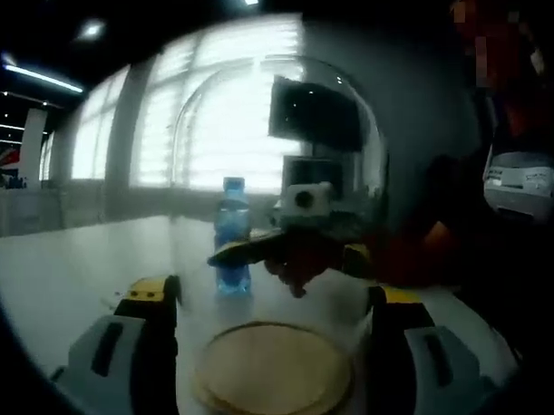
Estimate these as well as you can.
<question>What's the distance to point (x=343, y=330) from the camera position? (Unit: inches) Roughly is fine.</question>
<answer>9 in</answer>
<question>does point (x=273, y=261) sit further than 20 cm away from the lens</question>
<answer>yes</answer>
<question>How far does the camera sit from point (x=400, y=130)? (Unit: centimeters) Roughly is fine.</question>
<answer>108 cm</answer>
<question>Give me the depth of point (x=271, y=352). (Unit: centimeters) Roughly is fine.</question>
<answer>17 cm</answer>
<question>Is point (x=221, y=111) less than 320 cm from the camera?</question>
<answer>yes</answer>
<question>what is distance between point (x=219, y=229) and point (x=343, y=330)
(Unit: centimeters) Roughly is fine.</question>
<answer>26 cm</answer>
